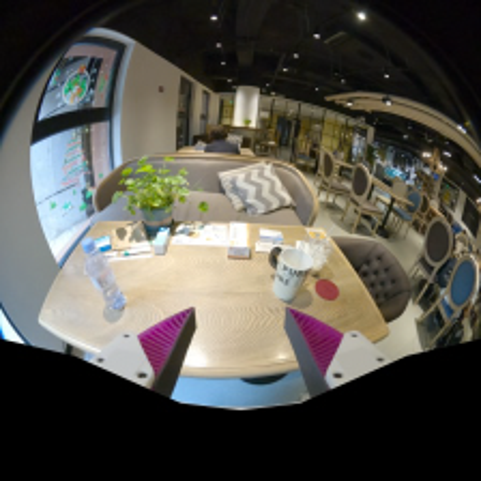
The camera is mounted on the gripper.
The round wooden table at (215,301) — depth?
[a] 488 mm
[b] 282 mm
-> [a] 488 mm
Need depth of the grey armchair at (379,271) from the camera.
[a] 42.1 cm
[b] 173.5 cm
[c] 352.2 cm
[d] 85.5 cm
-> [d] 85.5 cm
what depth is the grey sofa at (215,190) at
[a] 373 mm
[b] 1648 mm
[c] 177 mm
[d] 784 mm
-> [b] 1648 mm
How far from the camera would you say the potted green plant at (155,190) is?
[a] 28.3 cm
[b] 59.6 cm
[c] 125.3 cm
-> [b] 59.6 cm
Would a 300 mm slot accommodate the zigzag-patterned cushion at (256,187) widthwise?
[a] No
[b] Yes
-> [a] No
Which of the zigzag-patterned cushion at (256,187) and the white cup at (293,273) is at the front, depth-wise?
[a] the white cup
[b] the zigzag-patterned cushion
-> [a] the white cup
